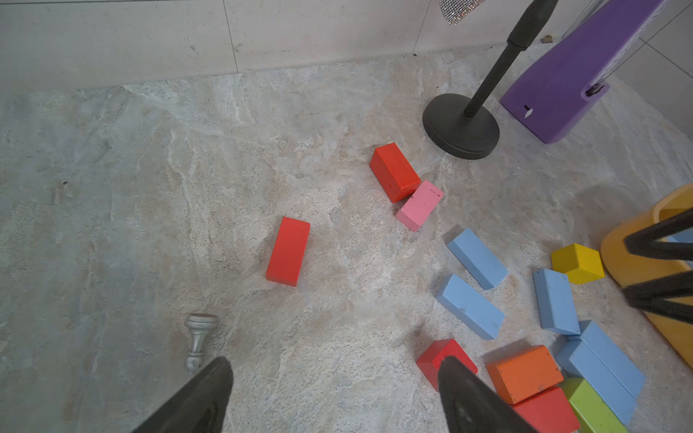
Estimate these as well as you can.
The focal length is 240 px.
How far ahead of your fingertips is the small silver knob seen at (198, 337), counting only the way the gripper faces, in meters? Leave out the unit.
0.070
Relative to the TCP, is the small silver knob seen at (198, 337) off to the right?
nope
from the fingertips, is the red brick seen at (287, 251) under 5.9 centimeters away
nope
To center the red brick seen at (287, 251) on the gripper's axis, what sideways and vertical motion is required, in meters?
left 0.046 and down 0.035
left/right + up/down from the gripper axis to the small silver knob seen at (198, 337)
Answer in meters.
left 0.108 and down 0.070
